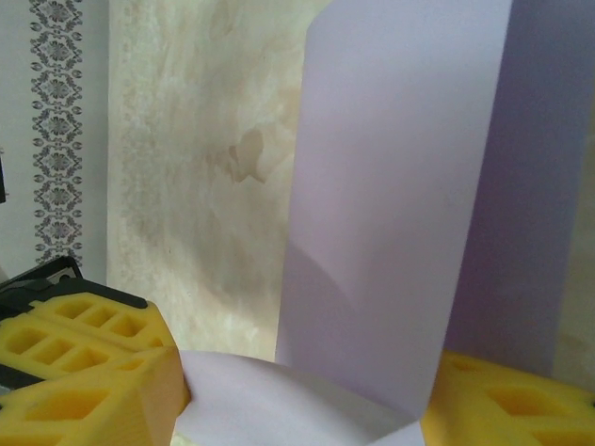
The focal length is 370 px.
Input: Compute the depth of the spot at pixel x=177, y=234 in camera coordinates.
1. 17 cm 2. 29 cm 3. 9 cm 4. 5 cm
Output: 2
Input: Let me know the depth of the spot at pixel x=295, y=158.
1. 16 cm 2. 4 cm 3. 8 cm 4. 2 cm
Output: 1
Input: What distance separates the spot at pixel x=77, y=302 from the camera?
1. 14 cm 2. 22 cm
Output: 1
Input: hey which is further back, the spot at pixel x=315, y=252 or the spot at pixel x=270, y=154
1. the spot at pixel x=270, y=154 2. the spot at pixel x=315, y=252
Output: 1
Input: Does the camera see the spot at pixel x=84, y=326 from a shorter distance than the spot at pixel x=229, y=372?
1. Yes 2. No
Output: 2
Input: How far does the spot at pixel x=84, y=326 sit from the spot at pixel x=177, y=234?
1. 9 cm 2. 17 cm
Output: 2
